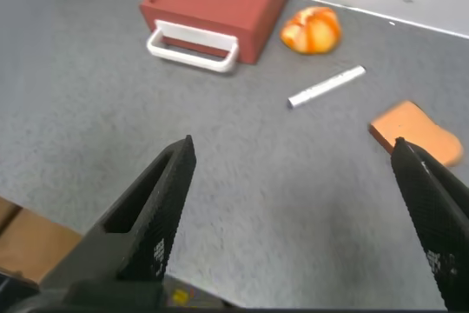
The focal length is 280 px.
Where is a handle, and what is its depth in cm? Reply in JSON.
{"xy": [208, 38], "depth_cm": 46.0}
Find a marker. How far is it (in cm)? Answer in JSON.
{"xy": [320, 88], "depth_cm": 45.1}
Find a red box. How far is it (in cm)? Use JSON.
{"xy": [243, 18], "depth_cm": 43.2}
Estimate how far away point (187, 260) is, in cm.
35.6
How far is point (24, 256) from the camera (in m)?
0.42
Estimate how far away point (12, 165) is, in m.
0.42
